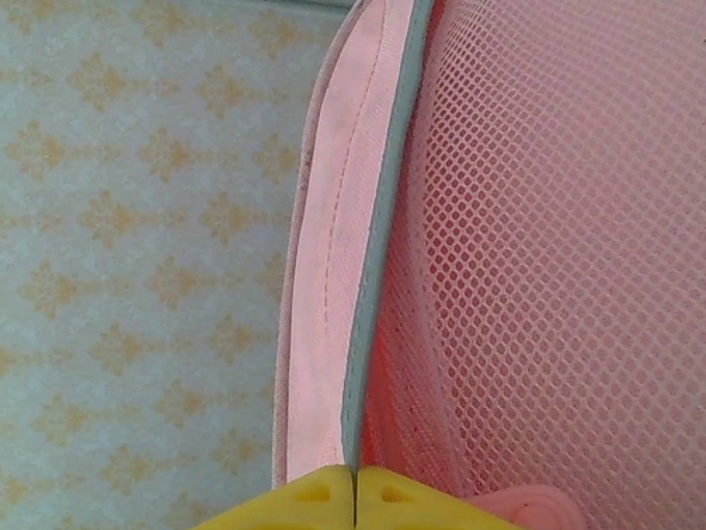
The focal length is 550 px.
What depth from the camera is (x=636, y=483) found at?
9.4 cm

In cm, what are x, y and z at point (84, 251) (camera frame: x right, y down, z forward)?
(-28.4, -1.4, 58.4)

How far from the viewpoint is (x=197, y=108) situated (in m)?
0.61

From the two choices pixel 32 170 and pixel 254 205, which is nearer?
pixel 32 170

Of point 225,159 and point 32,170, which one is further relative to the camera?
point 225,159

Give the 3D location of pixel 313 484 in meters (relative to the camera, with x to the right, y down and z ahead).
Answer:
(-0.006, 0.033, 0.081)

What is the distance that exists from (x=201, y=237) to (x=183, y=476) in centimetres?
28.6

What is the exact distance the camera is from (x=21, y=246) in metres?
0.56

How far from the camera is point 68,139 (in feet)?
1.86

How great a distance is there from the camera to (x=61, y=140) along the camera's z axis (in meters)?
0.57

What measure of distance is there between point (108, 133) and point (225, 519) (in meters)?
0.59

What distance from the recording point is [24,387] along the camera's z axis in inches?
22.54

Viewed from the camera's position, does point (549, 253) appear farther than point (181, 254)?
No

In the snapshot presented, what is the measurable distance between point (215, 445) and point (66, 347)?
0.20 m

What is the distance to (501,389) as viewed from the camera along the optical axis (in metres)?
0.11

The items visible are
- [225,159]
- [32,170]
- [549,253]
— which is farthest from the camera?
[225,159]

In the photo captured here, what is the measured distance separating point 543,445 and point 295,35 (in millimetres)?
631

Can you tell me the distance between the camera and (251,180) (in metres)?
0.65

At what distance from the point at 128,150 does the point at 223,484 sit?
0.41 m

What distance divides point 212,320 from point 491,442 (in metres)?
0.57

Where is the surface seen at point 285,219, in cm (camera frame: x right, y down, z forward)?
(-8.1, -5.4, 66.5)

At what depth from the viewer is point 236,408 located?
66.4cm

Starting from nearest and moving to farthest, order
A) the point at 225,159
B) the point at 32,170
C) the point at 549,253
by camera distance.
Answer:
the point at 549,253
the point at 32,170
the point at 225,159
